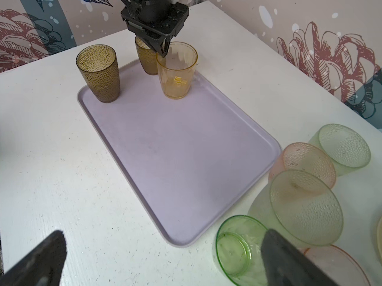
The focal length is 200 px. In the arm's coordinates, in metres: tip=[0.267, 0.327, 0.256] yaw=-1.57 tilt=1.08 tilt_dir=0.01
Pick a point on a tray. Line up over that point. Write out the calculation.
Tray: at (173, 148)
Spot straight below the gripper: (164, 264)
Error right in the picture ≈ 0.018 m
Error up in the picture ≈ 0.178 m
Picture right, in the arm's axes = (cos(yaw), sin(yaw)) = (cos(-1.57), sin(-1.57)) = (0.001, -1.000)
Picture up, in the arm's axes = (-sin(yaw), cos(yaw)) = (1.000, 0.001)
Move = error right · picture right + error up · picture up = 0.018 · (0.001, -1.000) + 0.178 · (1.000, 0.001) = (0.178, -0.018) m
Goal = tip + move = (0.267, 0.327) + (0.178, -0.018) = (0.445, 0.309) m
Length of the move = √(0.178² + (-0.018)²) = 0.179 m
Lined up before moving (within 0.02 m)? 0.179 ≥ 0.02, so no
